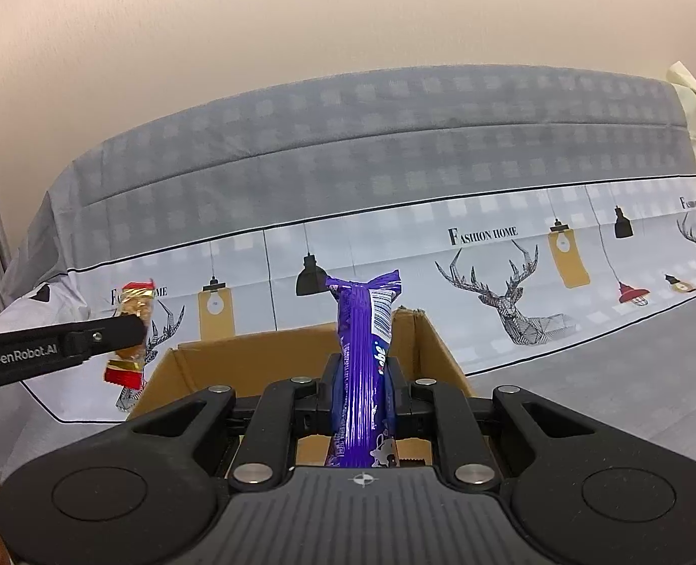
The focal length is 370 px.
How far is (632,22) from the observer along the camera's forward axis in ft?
2.083

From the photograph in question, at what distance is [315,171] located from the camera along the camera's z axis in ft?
2.016

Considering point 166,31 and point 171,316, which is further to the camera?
point 166,31

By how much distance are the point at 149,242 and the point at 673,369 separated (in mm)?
865

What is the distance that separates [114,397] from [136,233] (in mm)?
297

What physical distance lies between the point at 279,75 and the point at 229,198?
31.4cm

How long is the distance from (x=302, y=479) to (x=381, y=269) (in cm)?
55.4

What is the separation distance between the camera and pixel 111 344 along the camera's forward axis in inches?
6.67

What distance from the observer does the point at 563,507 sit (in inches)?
1.70

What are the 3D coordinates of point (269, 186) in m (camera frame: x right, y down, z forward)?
(-0.133, -0.162, 0.615)

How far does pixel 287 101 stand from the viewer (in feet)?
1.981

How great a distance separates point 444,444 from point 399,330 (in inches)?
13.02

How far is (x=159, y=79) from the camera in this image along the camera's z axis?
693 mm

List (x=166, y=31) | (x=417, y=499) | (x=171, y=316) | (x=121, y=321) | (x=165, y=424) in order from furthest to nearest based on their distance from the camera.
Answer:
(x=166, y=31), (x=171, y=316), (x=121, y=321), (x=165, y=424), (x=417, y=499)

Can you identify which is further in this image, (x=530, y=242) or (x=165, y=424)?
(x=530, y=242)

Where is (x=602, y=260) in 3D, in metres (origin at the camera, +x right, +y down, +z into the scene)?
(0.479, -0.040, 0.594)

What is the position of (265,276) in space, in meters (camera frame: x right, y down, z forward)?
(-0.134, -0.009, 0.604)

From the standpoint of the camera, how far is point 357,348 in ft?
0.463

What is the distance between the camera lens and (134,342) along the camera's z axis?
19.3cm

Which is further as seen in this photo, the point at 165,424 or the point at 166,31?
the point at 166,31

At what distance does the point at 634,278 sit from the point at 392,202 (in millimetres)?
492

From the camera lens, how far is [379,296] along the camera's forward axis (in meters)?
0.165

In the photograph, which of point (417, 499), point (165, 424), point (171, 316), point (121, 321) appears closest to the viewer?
point (417, 499)
